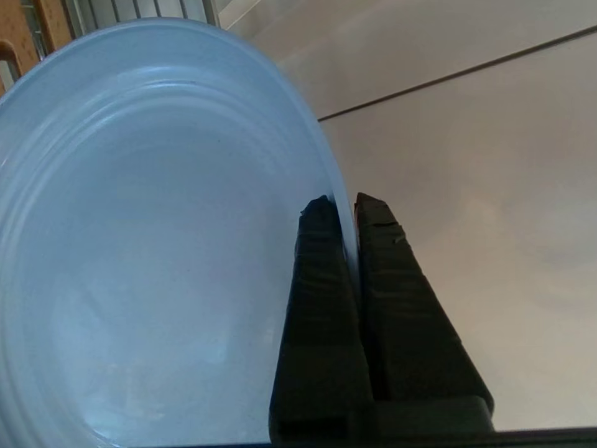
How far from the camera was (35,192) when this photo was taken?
0.209 metres

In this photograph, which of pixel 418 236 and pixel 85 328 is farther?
pixel 418 236

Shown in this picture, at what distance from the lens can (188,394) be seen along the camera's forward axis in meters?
0.188

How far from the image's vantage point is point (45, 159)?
20.6 cm

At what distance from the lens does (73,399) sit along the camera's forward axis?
0.202 meters

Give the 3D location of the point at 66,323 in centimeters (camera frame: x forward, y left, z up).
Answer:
(21.0, 12.0, -5.1)

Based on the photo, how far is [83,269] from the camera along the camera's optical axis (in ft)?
0.690

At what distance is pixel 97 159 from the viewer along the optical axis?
204mm

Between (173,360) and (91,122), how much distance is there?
123mm

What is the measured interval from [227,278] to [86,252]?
82 millimetres

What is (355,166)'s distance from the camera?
0.371m

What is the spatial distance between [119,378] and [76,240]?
0.241 feet

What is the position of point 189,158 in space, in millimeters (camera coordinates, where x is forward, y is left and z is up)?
(189, 50, 30)

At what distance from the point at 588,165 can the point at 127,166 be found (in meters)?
0.246

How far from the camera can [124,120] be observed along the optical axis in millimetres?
198

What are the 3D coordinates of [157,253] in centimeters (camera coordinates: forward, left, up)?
(19.9, 6.9, -1.5)

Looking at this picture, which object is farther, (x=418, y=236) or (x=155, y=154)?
(x=418, y=236)

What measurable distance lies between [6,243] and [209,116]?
0.123m

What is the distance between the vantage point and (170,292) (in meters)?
0.197

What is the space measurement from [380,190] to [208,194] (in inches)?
7.93

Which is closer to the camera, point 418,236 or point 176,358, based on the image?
point 176,358
